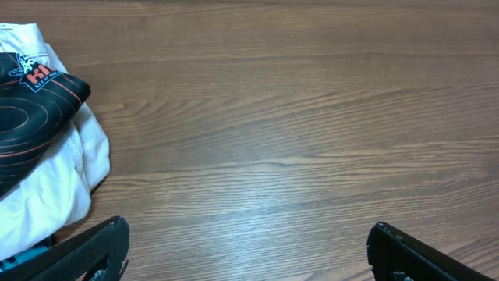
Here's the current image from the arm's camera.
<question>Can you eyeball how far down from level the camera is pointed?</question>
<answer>62 deg.</answer>
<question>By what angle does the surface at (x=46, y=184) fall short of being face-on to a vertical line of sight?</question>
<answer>21 deg.</answer>
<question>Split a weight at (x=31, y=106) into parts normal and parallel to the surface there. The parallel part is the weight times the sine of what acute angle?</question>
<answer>19 deg.</answer>
